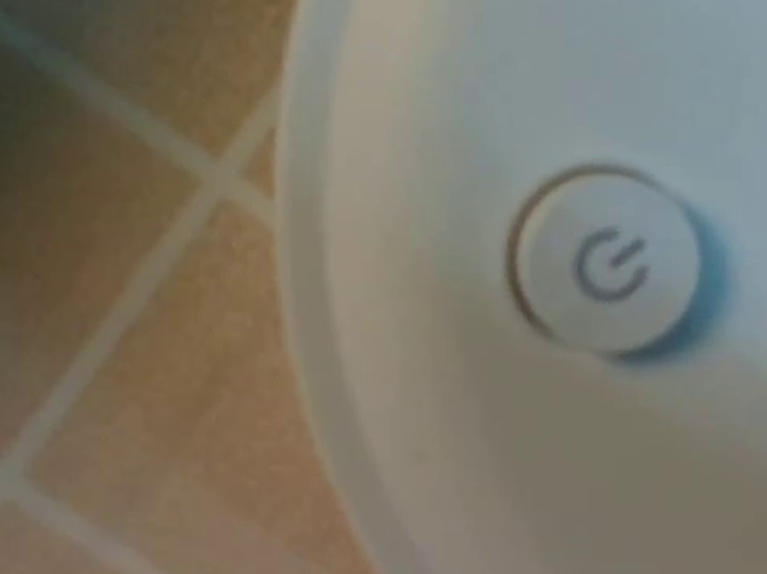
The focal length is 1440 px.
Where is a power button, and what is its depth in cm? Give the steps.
Pixel: (609, 262)
Edge pixels: (522, 221), (691, 306)
Size in the image = sqrt((691 - 522)^2 + (306 - 221)^2) = 189 px
Physical size ≈ 1.6 cm
Depth = focal length * physical size / size in the image = 1440 * 1.6 / 189 = 12.2 cm
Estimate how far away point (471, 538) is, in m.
0.12
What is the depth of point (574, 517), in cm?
12.3
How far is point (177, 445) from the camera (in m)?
0.15
